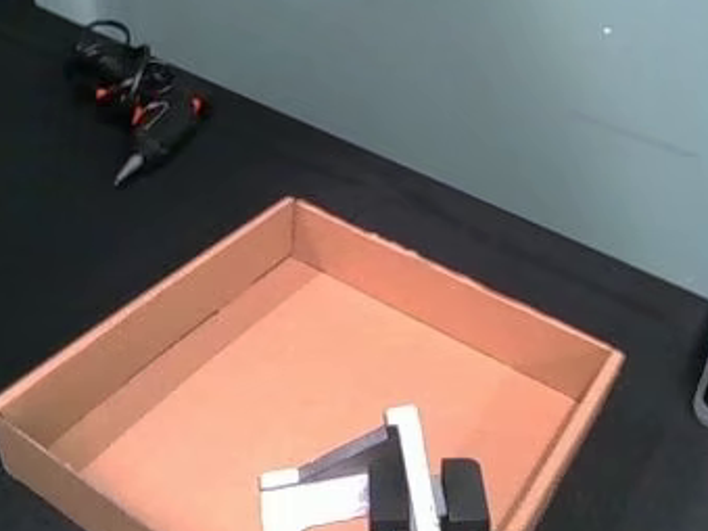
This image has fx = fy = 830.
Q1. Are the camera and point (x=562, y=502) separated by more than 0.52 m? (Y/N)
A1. N.

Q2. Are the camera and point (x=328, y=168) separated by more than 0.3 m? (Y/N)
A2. Y.

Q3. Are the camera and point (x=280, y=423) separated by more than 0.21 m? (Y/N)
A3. Y.

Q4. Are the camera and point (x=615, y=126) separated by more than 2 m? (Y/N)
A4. N.

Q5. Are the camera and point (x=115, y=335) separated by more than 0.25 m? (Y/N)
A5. Y.

